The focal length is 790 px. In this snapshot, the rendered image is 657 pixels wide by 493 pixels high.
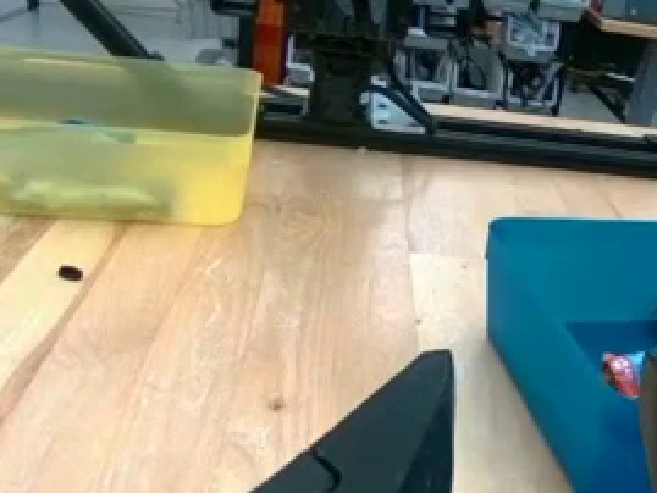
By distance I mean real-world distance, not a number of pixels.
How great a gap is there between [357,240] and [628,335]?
20.1 centimetres

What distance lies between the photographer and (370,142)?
2.465 feet

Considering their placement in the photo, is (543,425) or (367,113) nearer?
(543,425)

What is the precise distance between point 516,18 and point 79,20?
1742mm

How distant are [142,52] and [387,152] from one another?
24.2cm

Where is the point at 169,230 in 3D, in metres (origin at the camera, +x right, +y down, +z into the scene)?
(-0.104, -0.011, 0.567)

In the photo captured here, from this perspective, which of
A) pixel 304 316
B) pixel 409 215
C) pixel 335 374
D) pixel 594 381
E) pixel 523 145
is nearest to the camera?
pixel 594 381

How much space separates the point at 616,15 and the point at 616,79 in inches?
15.43

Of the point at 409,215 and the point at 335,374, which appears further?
the point at 409,215

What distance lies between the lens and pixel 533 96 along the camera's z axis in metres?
2.331

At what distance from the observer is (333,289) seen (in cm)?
50.5

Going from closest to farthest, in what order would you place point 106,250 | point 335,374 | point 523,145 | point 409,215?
point 335,374, point 106,250, point 409,215, point 523,145

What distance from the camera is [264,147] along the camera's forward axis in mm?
731

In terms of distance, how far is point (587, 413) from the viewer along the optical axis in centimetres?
31.7

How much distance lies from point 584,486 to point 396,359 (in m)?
0.136

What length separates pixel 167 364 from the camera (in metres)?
0.423

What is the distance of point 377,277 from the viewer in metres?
0.521

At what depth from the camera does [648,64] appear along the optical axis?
7.412ft

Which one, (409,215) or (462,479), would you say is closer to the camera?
(462,479)

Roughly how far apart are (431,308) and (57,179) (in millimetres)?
267

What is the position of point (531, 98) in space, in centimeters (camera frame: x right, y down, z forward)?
(61.6, -45.0, 233.5)

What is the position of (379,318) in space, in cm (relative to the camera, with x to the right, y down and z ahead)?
(3.2, 4.3, 47.3)

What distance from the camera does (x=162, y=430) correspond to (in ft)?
1.231
